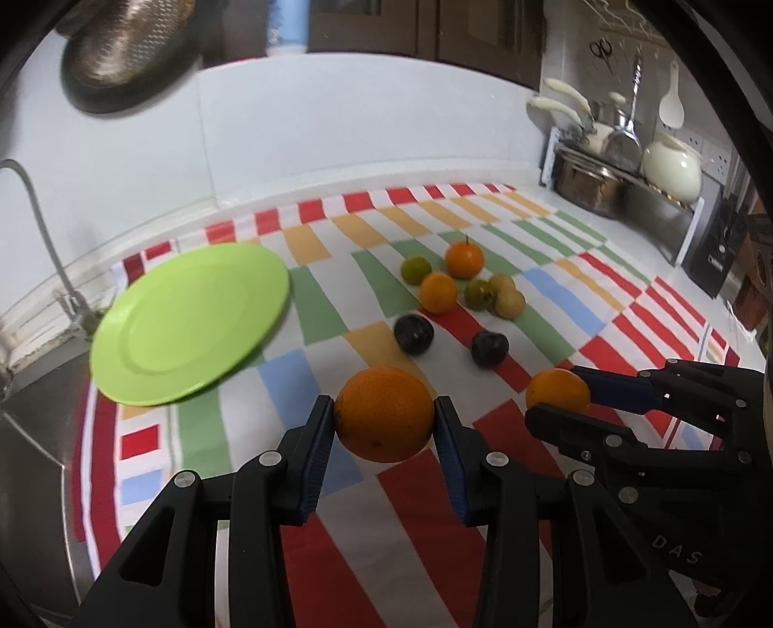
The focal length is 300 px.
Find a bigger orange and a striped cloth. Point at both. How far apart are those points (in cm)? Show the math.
Bigger orange: pixel (384, 413), depth ≈ 10.6 cm
Striped cloth: pixel (604, 338), depth ≈ 23.3 cm
Gap in the image plane ≈ 21.8 cm
Depth gap = 23.3 - 10.6 = 12.7 cm
Straight-line distance = sqrt(gap in the image plane^2 + depth gap^2) = sqrt(21.8^2 + 12.7^2) = 25.2 cm
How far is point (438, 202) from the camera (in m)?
0.455
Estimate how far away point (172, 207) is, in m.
0.309
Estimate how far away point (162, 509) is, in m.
0.051
